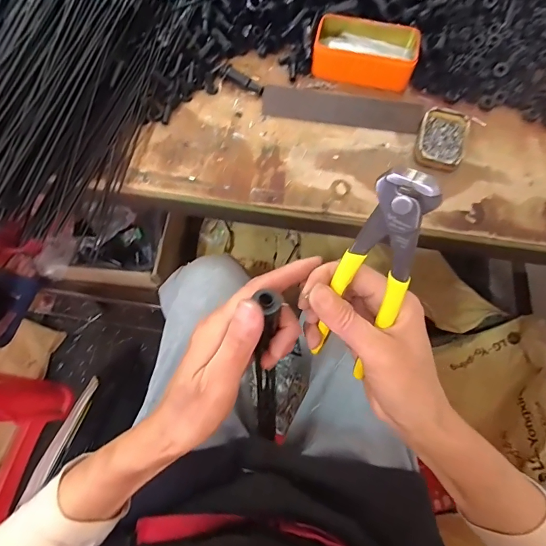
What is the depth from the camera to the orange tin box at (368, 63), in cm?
55.4
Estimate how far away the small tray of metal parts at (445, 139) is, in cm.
50.4
